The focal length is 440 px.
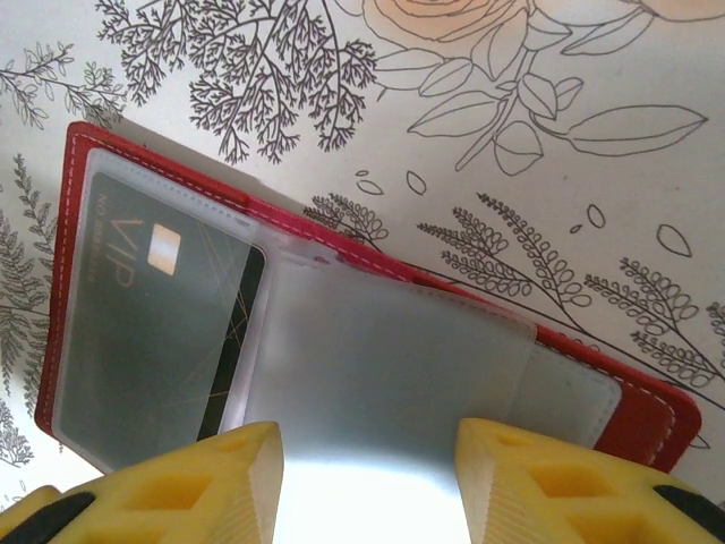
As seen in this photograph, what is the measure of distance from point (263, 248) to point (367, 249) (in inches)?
0.91

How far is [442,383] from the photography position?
0.092 metres

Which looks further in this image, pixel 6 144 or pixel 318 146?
pixel 6 144

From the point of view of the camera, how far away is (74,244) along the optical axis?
0.398 ft

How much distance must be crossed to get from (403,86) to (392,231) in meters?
0.030

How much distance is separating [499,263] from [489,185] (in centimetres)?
1.6

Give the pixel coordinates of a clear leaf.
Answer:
(385, 374)

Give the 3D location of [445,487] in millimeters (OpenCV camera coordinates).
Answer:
(18, 48, 98)

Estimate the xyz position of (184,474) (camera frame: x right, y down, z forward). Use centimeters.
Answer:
(-2.9, 3.3, 7.1)

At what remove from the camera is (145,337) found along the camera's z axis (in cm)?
11.6

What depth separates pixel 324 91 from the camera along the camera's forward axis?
0.314ft

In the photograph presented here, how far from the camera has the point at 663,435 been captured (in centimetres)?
8.2

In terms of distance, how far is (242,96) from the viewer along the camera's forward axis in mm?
103

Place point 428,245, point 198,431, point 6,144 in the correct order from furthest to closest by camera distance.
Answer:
point 6,144
point 198,431
point 428,245

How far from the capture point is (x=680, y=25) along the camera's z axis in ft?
0.233

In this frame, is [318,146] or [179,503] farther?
[318,146]

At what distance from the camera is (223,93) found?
4.14 inches

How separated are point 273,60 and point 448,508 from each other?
0.108 m
